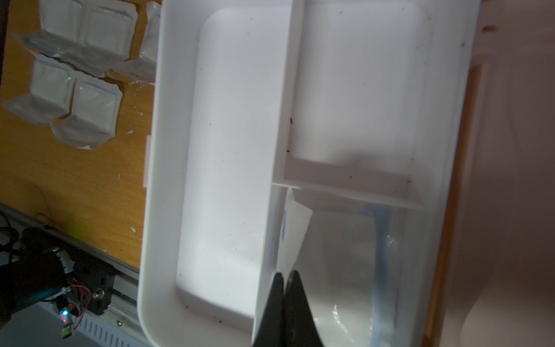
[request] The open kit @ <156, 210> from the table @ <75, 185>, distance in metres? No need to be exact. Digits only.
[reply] 0.32
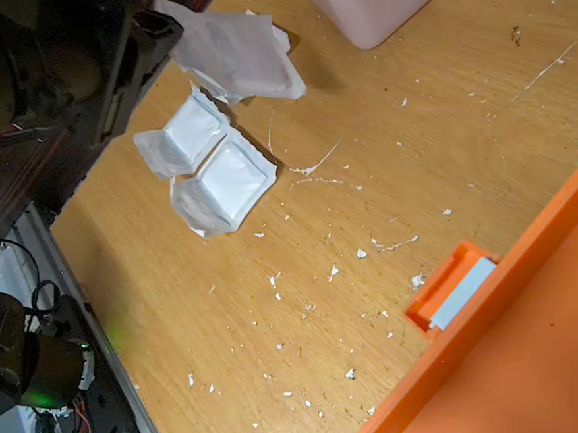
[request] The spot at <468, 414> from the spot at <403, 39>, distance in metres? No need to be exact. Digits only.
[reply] 0.33
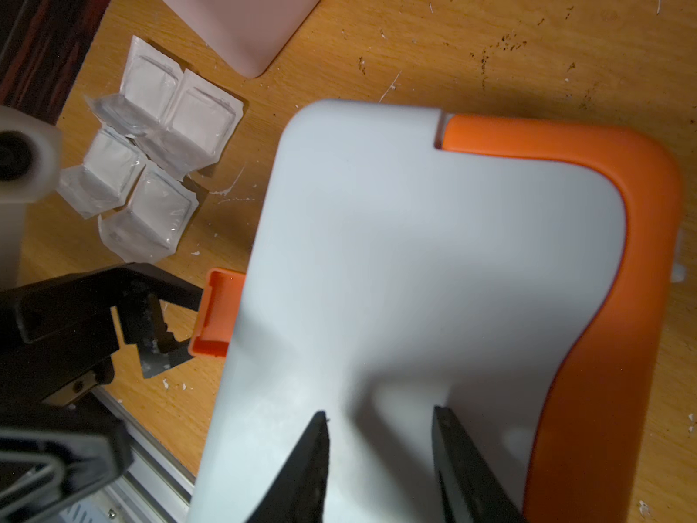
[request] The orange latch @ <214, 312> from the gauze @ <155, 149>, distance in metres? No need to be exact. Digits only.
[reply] 0.28
